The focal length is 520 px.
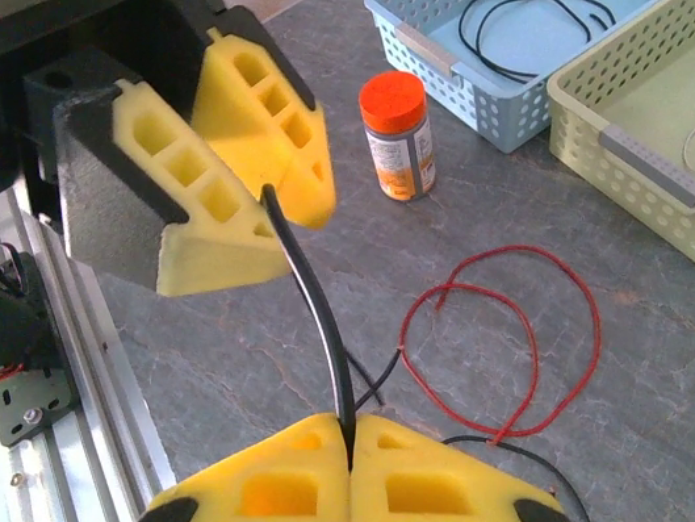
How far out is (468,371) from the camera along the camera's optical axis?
385mm

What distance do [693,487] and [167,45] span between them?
37.8cm

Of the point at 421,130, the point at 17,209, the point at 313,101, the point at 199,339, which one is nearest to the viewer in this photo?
the point at 313,101

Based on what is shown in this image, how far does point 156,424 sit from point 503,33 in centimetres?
51.6

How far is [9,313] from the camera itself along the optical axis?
44.0 cm

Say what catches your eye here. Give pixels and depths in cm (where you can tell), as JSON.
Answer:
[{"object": "black cable", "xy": [325, 324]}, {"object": "red cable", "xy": [593, 307]}, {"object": "small jar", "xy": [396, 134], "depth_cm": 39.6}]

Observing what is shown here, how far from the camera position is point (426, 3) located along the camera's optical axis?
54.2cm

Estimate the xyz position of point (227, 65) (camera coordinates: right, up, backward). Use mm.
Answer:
(-35, 58, -151)

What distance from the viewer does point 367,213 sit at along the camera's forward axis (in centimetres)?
47.6

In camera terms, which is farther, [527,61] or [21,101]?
[527,61]

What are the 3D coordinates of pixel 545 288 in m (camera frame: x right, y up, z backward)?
(0.156, -0.022, -0.402)

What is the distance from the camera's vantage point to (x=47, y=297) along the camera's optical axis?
0.507m

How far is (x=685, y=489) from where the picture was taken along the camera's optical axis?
318 mm

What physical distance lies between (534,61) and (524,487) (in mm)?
537

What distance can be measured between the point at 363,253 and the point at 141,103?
336mm

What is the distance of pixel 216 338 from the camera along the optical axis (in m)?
0.447

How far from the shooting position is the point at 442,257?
43.7 cm
